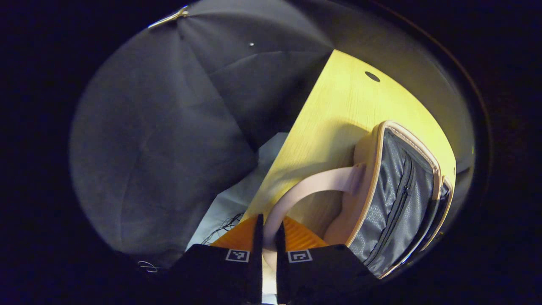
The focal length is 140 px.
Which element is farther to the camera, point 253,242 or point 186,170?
point 186,170

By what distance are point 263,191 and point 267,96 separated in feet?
1.261

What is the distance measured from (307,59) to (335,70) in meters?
0.194

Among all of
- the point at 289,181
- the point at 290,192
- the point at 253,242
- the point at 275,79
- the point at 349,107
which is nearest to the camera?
the point at 253,242

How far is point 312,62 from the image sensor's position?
37.5 cm

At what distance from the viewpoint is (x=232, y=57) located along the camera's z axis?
26.8 centimetres

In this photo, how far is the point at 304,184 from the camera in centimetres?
12.0

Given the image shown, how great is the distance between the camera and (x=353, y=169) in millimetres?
120

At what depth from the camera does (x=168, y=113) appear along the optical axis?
25.4cm

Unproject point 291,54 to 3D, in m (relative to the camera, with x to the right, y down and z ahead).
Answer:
(0.068, -0.388, 0.333)

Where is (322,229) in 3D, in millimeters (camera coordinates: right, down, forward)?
(67, 110, 142)

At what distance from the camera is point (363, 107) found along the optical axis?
0.702 feet

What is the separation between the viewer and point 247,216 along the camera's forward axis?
0.485 ft

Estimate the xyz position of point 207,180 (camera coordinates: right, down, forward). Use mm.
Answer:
(-276, 123, 533)

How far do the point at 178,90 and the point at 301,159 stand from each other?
32.6 centimetres

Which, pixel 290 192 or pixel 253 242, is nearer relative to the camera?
pixel 253 242

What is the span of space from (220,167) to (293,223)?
464 mm

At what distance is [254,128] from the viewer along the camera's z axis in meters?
0.497

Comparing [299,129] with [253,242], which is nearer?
[253,242]

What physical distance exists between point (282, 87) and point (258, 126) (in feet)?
0.624

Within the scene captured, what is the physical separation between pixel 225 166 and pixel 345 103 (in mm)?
489

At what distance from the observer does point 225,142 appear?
0.452 meters

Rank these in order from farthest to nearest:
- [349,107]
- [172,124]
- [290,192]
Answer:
[172,124], [349,107], [290,192]
